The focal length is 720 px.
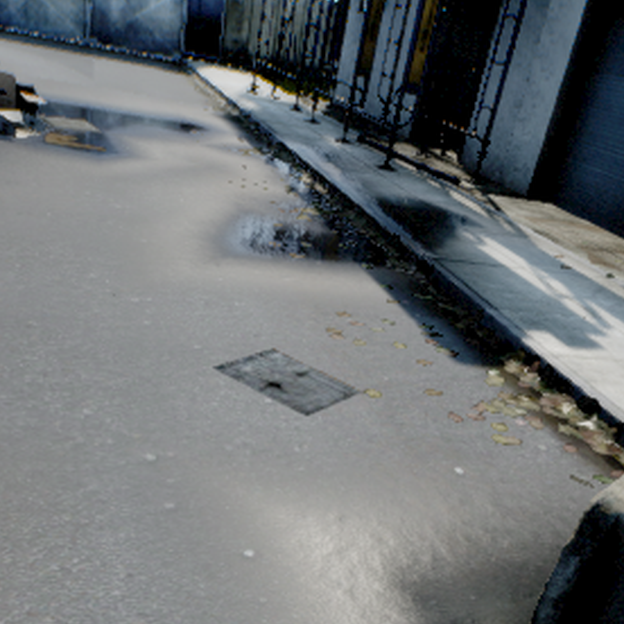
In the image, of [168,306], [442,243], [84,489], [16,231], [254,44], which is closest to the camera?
[84,489]

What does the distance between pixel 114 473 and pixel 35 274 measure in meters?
3.35

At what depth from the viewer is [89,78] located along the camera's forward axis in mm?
22931

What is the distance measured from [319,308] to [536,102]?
414 inches

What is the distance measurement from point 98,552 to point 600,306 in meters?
7.00

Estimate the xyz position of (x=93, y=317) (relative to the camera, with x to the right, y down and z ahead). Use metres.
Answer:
(-1.80, 0.10, 6.11)

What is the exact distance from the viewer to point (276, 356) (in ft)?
19.8

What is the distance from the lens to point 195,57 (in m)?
36.4

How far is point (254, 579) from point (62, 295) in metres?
3.90

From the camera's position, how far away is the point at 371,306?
7.74m

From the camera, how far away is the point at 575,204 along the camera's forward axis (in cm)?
1477

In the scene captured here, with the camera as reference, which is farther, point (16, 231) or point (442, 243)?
point (442, 243)

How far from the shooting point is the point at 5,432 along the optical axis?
4.22 m

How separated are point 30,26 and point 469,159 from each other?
2394cm

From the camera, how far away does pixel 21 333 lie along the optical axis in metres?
5.57

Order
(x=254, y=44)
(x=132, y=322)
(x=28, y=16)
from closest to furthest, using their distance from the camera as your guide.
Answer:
(x=132, y=322)
(x=28, y=16)
(x=254, y=44)

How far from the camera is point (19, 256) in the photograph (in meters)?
7.20

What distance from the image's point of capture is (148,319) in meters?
6.28

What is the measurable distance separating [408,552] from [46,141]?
433 inches

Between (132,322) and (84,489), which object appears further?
(132,322)

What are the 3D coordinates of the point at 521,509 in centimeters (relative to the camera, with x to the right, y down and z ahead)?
(133, 126, 441)

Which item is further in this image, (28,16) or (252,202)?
(28,16)

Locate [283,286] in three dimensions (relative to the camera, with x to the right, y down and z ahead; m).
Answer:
(-0.30, -0.20, 7.85)
